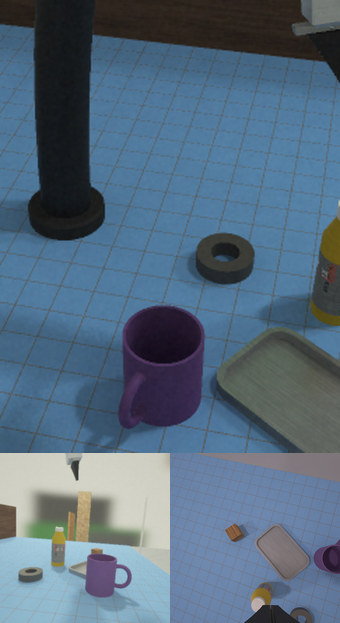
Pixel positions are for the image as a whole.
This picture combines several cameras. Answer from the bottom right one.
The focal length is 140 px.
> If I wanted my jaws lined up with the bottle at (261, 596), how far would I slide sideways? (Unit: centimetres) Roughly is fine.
1 centimetre to the left
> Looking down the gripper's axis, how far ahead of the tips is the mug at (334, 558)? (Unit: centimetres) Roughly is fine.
about 28 centimetres
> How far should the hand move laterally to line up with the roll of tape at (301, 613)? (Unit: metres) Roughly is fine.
0.11 metres to the right
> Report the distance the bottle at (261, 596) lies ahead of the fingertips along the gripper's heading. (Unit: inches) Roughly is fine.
about 7 inches
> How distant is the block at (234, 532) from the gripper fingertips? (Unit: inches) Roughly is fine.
about 13 inches
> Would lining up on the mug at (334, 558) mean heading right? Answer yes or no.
yes
